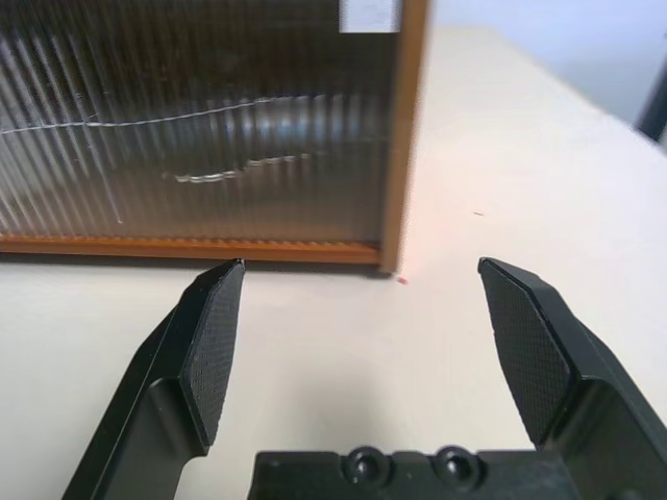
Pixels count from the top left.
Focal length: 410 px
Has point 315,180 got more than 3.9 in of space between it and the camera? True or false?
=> true
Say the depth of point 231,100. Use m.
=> Depth: 0.180 m.
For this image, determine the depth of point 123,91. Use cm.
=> Around 18.1 cm.
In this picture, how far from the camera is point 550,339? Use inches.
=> The camera is 2.9 in from point 550,339.
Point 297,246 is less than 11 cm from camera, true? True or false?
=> false
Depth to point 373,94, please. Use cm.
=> 17.5 cm, roughly.
